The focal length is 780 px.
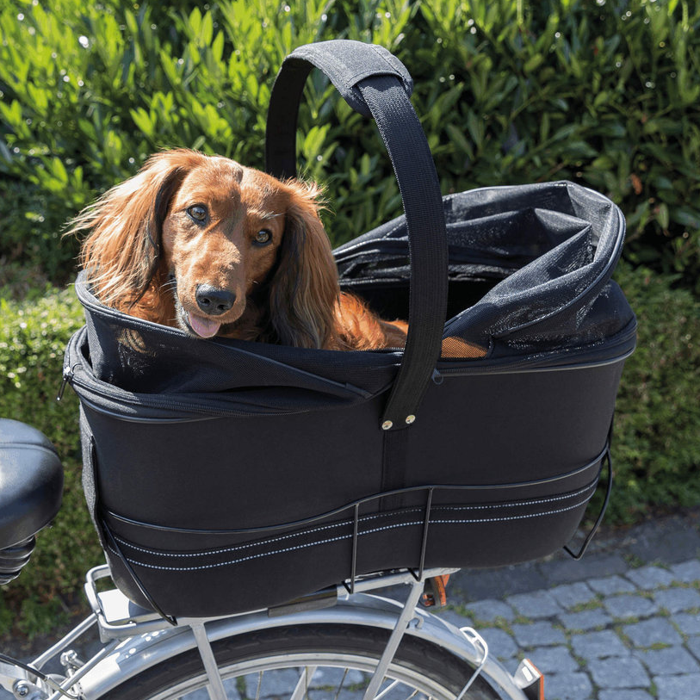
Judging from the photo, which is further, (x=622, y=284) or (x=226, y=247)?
(x=622, y=284)

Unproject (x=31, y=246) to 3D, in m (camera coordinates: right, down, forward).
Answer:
(-1.79, -0.58, 4.39)

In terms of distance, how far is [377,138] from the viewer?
365cm

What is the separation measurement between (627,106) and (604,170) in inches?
13.5

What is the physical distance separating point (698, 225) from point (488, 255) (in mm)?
1754

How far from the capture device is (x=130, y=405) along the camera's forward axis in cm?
136

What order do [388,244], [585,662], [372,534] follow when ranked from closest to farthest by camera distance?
[372,534], [388,244], [585,662]

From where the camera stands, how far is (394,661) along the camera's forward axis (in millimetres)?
1890

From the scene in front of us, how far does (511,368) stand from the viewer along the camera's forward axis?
59.9 inches

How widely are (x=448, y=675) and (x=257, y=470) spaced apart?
0.84 m

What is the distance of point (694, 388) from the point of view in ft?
13.0

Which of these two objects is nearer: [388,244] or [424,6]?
[388,244]

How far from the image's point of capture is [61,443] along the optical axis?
3169mm

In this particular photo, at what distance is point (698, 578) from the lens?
12.0 ft

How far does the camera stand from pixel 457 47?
3495 mm

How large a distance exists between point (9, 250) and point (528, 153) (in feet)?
9.51

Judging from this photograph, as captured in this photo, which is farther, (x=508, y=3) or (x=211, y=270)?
(x=508, y=3)

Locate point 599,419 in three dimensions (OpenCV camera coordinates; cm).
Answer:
(54, 15, 171)

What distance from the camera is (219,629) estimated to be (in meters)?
1.77

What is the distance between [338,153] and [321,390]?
2.51 m

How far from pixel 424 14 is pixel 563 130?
0.82 m

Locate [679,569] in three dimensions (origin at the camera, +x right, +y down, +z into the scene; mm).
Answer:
(1547, 1030, 3710)

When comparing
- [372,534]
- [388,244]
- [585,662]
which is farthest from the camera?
[585,662]
